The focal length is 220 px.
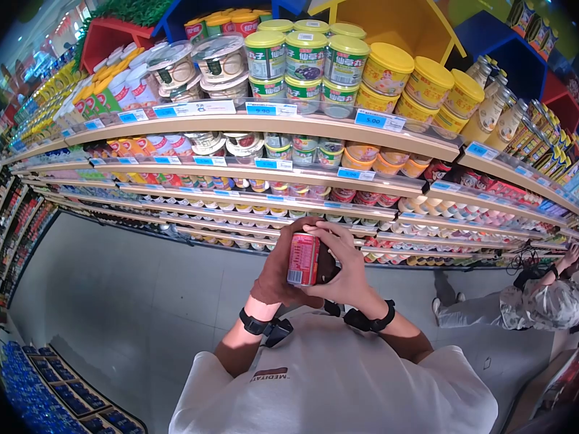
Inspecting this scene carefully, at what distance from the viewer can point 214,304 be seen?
1.482 m

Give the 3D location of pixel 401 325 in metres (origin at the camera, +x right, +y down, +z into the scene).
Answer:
(0.227, 0.222, 0.372)

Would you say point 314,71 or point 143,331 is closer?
point 314,71

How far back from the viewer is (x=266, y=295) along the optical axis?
1.241 feet

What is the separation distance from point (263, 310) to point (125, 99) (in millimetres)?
543

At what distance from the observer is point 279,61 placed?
0.292m

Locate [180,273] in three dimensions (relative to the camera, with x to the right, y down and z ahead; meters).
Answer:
(-0.868, 0.452, 1.580)

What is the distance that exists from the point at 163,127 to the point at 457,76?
66.2cm

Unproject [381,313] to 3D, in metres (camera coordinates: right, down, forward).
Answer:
(0.176, 0.185, 0.372)

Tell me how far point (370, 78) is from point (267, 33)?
0.186 m

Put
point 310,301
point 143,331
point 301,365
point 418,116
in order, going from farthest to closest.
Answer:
point 143,331 → point 310,301 → point 418,116 → point 301,365

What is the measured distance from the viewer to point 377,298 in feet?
1.257

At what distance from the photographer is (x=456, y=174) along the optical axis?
0.506 meters

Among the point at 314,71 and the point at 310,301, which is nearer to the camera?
the point at 314,71

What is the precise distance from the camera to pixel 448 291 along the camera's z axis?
1.410 m

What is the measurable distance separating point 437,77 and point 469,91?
0.079 m

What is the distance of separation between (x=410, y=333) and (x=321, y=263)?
0.260m

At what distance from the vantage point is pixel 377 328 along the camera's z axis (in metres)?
0.379

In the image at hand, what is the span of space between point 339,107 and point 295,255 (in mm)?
272

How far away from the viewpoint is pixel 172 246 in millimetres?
1673

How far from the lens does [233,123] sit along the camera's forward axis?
446 millimetres

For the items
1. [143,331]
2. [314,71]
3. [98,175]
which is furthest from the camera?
[143,331]
